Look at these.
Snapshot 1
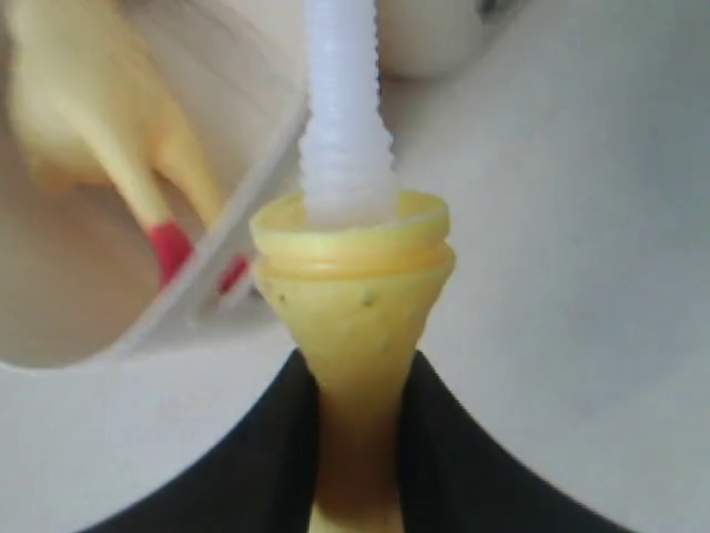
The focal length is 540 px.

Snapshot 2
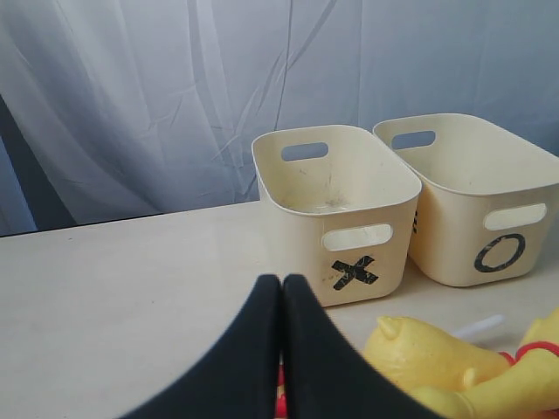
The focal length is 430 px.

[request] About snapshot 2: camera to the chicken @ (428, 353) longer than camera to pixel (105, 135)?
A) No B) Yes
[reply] A
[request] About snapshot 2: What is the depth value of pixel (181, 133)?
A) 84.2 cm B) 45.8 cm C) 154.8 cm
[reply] A
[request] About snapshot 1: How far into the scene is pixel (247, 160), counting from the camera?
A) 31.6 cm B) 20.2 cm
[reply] A
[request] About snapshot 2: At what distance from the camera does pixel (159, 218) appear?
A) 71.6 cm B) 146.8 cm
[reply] A
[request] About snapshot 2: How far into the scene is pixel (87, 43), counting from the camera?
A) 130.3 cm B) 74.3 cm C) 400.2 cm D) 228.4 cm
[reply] B
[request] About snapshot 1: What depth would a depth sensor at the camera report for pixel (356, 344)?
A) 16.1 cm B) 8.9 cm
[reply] B
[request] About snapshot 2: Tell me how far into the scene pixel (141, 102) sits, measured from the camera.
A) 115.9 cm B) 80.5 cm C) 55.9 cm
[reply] B
